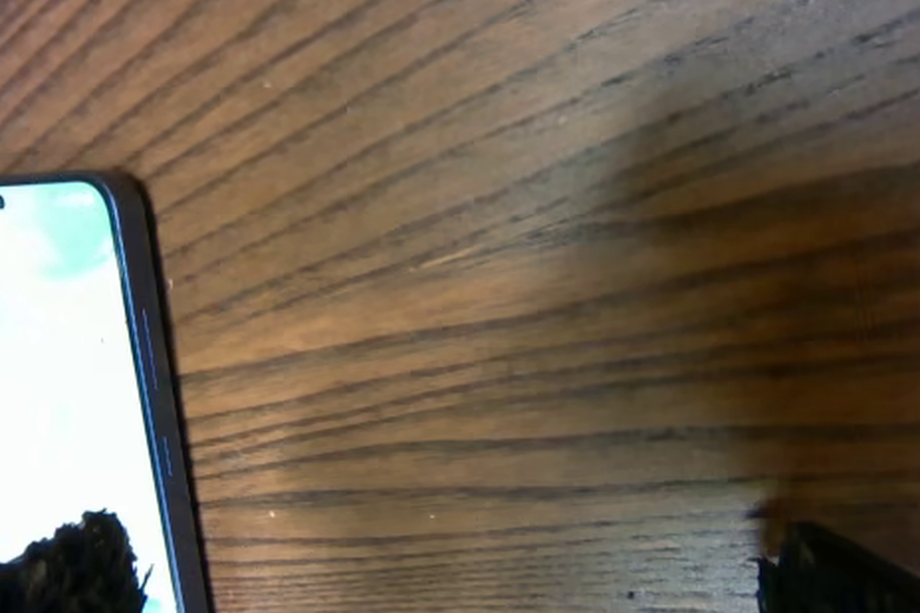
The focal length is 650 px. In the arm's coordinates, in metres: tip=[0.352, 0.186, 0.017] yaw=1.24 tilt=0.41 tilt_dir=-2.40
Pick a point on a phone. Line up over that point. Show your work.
Phone: pixel (34, 248)
Going straight down, the gripper lands at: (522, 470)
Error right in the picture ≈ -0.116 m
Error up in the picture ≈ 0.036 m
Picture right, in the arm's axes = (cos(yaw), sin(yaw)) = (cos(1.24), sin(1.24)) = (0.325, 0.946)
Picture up, in the arm's axes = (-sin(yaw), cos(yaw)) = (-0.946, 0.325)
Move = error right × picture right + error up × picture up = -0.116 × (0.325, 0.946) + 0.036 × (-0.946, 0.325) = (-0.072, -0.098) m
New position = tip + move = (0.352, 0.186) + (-0.072, -0.098) = (0.280, 0.088) m
Length of the move = √((-0.072)² + (-0.098)²) = 0.122 m
Lined up before the move (within 0.02 m)? 0.122 ≥ 0.02, so no
